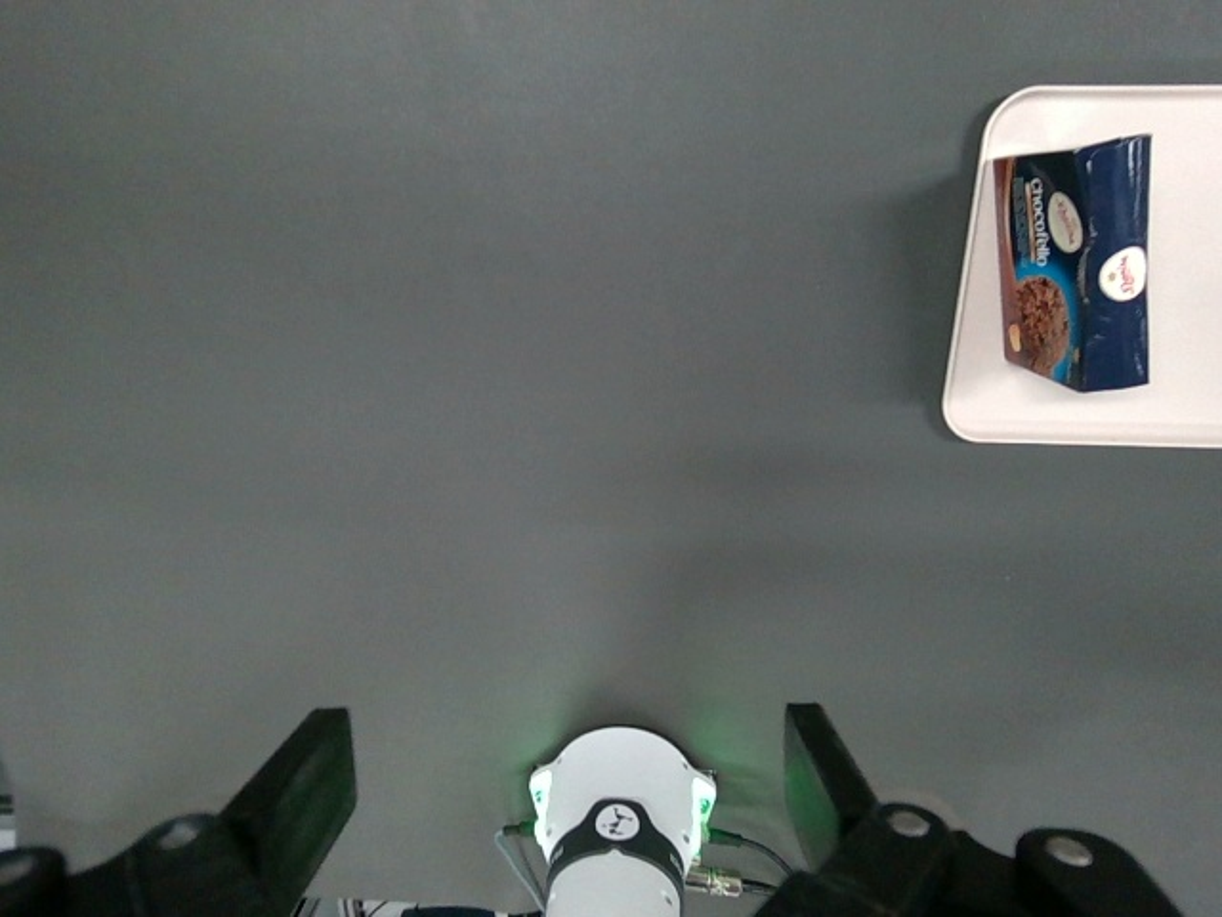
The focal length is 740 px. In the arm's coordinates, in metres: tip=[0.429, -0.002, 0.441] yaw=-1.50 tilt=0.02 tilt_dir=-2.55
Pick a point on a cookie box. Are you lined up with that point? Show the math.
Cookie box: pixel (1081, 264)
Spot straight below the gripper: (592, 429)
Error right in the picture ≈ 0.291 m
Error up in the picture ≈ 0.117 m
Picture right, in the arm's axes = (cos(yaw), sin(yaw)) = (cos(-1.50), sin(-1.50)) = (0.071, -0.997)
Picture up, in the arm's axes = (-sin(yaw), cos(yaw)) = (0.997, 0.071)
Move = error right × picture right + error up × picture up = 0.291 × (0.071, -0.997) + 0.117 × (0.997, 0.071) = (0.137, -0.282) m
New position = tip + move = (0.429, -0.002) + (0.137, -0.282) = (0.566, -0.284) m
Distance to move = √(0.137² + (-0.282)²) = 0.314 m
Lined up (within 0.02 m)? 0.314 ≥ 0.02, so no
